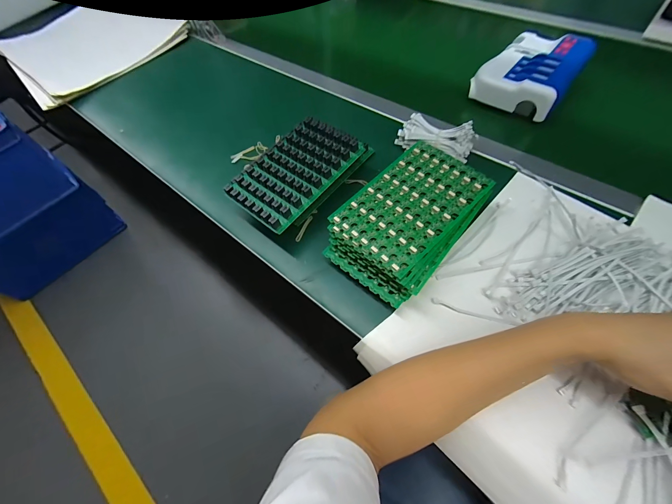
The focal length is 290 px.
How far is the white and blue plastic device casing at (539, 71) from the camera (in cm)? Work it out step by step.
Edge pixels: (468, 97), (595, 42)
Actual size ≈ 24.5 cm
Apparent size = √((595 - 468)² + (97 - 42)²) = 138 px
Distance = focal length × actual size / apparent size = 290 × 24.5 / 138 = 51.5 cm
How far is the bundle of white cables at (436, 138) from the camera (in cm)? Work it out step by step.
Edge pixels: (398, 130), (472, 148)
Actual size ≈ 12.1 cm
Apparent size = √((472 - 398)² + (148 - 130)²) = 76 px
Distance = focal length × actual size / apparent size = 290 × 12.1 / 76 = 46.2 cm
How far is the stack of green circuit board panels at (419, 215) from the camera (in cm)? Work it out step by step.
Edge pixels: (449, 154), (354, 279)
Actual size ≈ 20.7 cm
Apparent size = √((449 - 354)² + (279 - 154)²) = 157 px
Distance = focal length × actual size / apparent size = 290 × 20.7 / 157 = 38.2 cm
